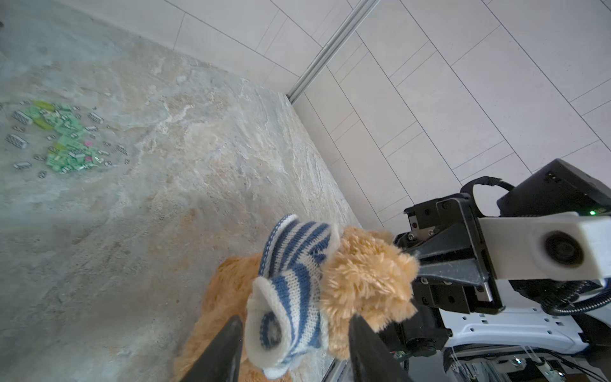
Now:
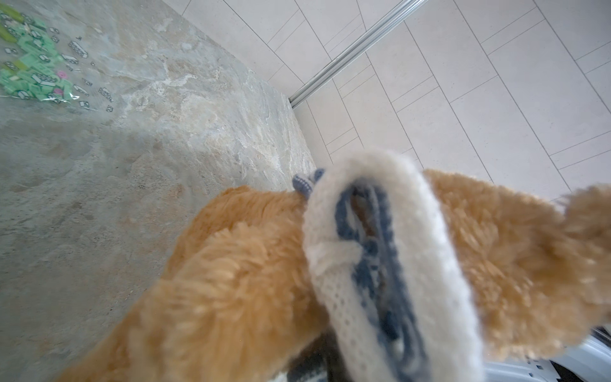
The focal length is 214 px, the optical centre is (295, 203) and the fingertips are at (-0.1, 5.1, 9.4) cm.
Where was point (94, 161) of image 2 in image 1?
[122, 206]
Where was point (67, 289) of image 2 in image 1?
[121, 308]
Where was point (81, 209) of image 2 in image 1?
[120, 247]
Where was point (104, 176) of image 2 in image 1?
[133, 217]
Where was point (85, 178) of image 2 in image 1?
[119, 222]
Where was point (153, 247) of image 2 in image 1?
[178, 266]
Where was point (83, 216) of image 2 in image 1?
[122, 252]
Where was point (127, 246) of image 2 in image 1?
[158, 269]
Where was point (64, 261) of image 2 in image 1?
[115, 288]
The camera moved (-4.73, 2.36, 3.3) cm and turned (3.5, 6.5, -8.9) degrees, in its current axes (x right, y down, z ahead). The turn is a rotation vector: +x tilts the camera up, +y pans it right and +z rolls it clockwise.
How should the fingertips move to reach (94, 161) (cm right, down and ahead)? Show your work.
Same point in image 1: (122, 206)
Lens distortion: small, but non-square pixels can throw off triangulation
Estimated depth ≈ 21.6 cm
Right of the camera ≈ -20.3 cm
Down from the camera ≈ -4.0 cm
From the fingertips = (right, down, depth) − fingertips = (-20.3, -4.0, 21.6) − (-0.1, 5.1, 9.4) = (-20.2, -9.1, 12.2) cm
Is that point where the fingertips would close? no
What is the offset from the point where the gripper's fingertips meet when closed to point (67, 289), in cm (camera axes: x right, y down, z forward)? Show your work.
Same point in image 1: (121, 308)
Lens distortion: small, but non-square pixels can throw off triangulation
Estimated depth ≈ 16.7 cm
Right of the camera ≈ -17.8 cm
Down from the camera ≈ 6.2 cm
From the fingertips = (right, down, depth) − fingertips = (-17.8, 6.2, 16.7) − (-0.1, 5.1, 9.4) = (-17.7, 1.1, 7.3) cm
Is that point where the fingertips would close? no
